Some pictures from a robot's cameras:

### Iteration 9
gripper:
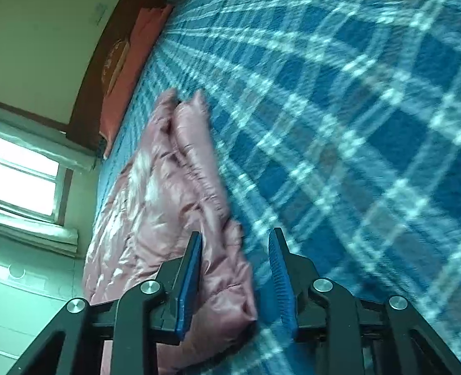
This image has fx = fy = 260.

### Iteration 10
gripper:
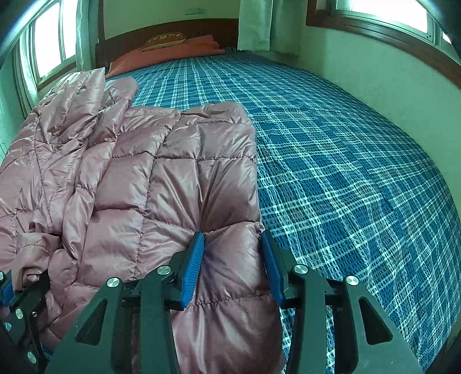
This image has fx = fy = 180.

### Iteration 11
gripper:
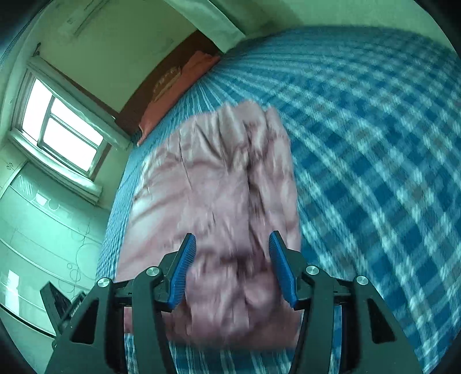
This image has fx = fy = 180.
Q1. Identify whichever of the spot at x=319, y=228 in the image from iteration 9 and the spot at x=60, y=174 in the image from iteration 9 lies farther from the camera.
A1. the spot at x=60, y=174 in the image from iteration 9

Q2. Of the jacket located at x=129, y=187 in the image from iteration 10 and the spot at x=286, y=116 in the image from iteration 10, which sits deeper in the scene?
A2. the spot at x=286, y=116 in the image from iteration 10

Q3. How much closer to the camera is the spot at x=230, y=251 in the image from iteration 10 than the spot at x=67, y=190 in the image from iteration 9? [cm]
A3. 215.9 cm

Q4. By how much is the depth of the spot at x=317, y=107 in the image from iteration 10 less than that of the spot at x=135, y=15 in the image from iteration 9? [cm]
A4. 115.4 cm

